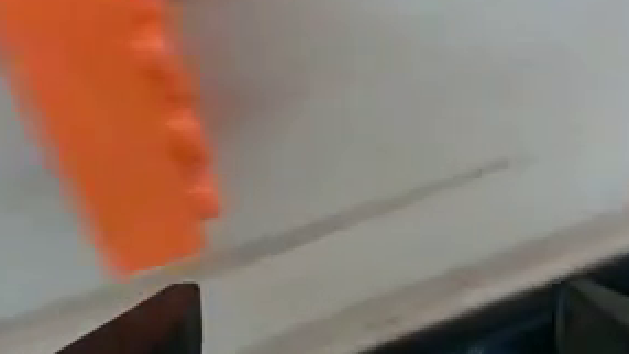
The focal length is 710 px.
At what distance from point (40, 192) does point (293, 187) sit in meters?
0.058

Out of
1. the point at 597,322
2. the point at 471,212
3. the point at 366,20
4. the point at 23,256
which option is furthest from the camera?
the point at 471,212

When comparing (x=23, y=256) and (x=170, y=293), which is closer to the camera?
(x=170, y=293)

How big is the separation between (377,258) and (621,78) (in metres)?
0.078

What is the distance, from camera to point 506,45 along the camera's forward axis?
159mm

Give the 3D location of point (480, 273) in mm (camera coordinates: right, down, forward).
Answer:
(50, 29, 213)

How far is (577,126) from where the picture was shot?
18.1 centimetres

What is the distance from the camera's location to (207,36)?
14.2cm

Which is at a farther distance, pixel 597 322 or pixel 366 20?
pixel 366 20

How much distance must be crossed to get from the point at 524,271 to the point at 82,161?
0.148m

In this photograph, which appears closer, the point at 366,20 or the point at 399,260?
the point at 366,20

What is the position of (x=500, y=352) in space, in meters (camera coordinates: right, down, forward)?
(0.060, 0.057, 0.228)

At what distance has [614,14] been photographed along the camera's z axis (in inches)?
6.30

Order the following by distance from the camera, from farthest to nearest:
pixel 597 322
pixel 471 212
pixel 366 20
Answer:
pixel 471 212 > pixel 366 20 > pixel 597 322

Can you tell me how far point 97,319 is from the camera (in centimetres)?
18.9

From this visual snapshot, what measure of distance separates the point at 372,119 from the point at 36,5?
0.086 m

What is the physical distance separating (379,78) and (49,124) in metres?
0.074

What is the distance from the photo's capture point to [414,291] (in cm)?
21.2

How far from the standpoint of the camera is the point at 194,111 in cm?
15.2

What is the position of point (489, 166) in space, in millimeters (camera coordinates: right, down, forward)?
(45, -3, 184)

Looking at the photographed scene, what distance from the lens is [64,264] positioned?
173mm

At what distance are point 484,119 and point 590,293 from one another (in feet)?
0.262

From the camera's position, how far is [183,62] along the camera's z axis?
14.4 cm
